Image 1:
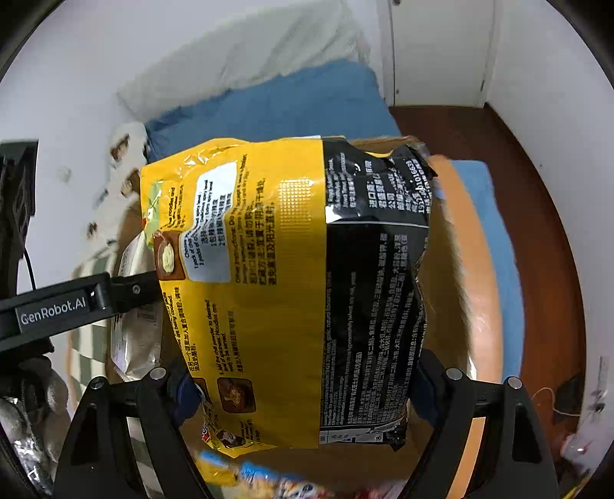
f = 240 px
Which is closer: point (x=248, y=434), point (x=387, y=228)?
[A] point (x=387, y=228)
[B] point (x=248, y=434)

A

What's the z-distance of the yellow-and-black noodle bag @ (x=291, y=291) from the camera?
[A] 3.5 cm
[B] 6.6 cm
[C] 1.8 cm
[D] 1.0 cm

B

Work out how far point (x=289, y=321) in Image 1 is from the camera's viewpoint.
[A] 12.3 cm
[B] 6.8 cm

B

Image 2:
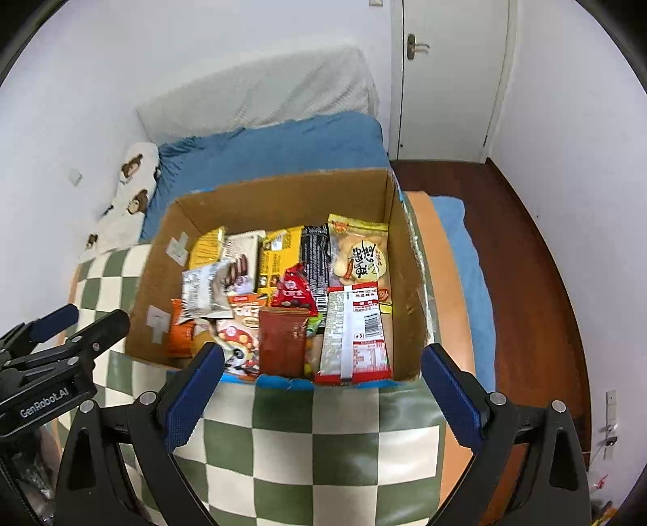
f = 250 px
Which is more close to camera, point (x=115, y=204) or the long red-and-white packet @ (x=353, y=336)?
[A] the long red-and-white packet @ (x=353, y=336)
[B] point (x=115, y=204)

A

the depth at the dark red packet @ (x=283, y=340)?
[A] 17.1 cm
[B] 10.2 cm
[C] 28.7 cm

C

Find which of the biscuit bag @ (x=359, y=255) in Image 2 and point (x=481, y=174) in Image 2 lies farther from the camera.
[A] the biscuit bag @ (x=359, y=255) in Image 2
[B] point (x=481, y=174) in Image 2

B

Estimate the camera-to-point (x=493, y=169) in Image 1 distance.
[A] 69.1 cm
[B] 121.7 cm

B

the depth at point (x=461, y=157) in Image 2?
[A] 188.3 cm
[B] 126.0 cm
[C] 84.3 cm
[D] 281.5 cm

A

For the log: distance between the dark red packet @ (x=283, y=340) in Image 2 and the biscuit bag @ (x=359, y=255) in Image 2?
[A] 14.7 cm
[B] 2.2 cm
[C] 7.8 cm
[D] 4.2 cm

A

